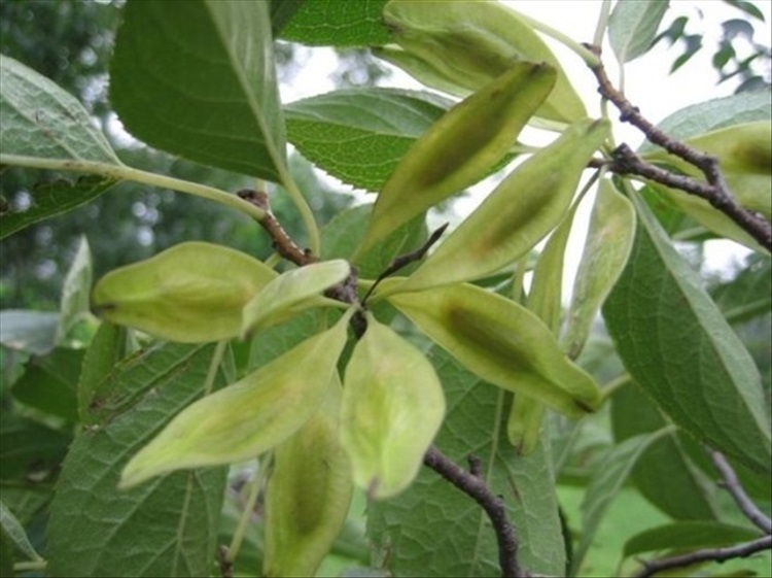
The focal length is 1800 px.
Q: What size is the green seed pod @ (246, 411) along its longest edge? Round it.
A: It comes to about 0.03 m.
Q: quick check: the dark green leaf @ (145, 509) or the green seed pod @ (246, 411) closer to cam?
A: Should be the green seed pod.
Q: How much distance separates the camera from the thin twig @ (485, 503)? Round it.
A: Approximately 0.25 m.
